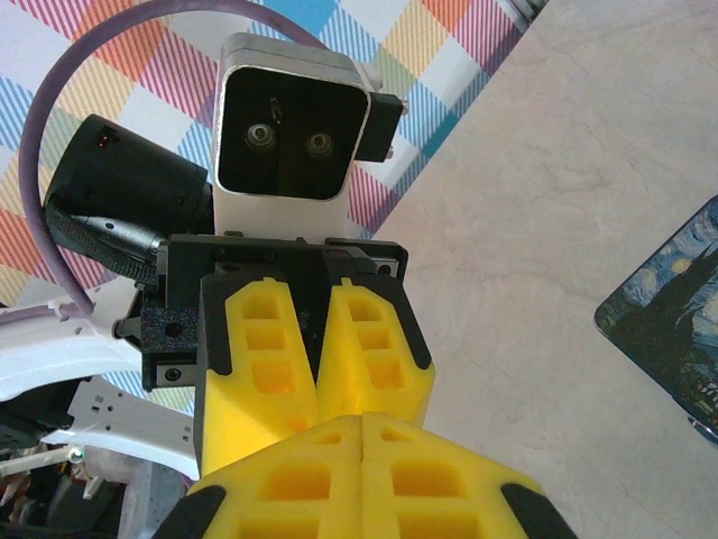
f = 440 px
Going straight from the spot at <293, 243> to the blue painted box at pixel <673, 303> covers 10.7 inches.
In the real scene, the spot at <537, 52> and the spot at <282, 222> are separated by 25.4 inches, point to point.
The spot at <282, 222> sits 6.6 inches from the camera.
